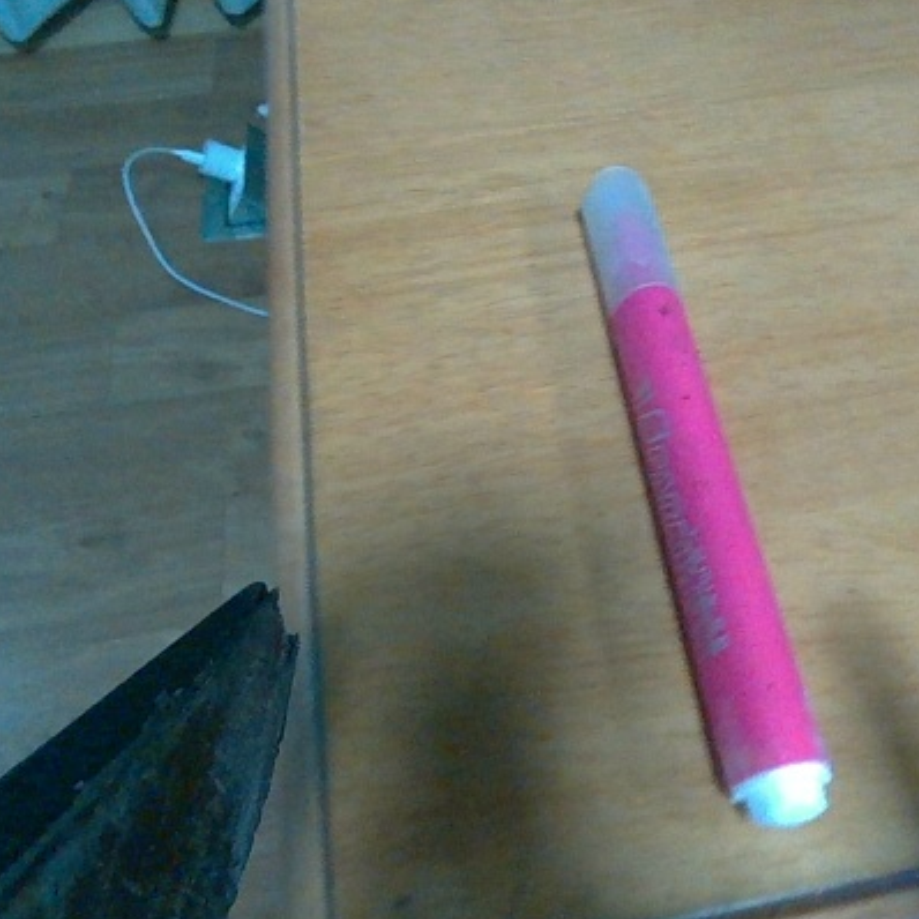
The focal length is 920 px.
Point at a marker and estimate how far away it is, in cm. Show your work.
Location: (700, 497)
Endpoints: (652, 513), (740, 485)
Size in the image = sqrt((740 - 652)**2 + (513 - 485)**2) = 92 px
Actual size ~ 1.6 cm
Distance = focal length * actual size / size in the image = 920 * 1.6 / 92 = 16.0 cm
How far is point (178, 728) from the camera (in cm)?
7.7
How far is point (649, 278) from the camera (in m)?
0.182
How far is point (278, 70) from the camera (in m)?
0.255
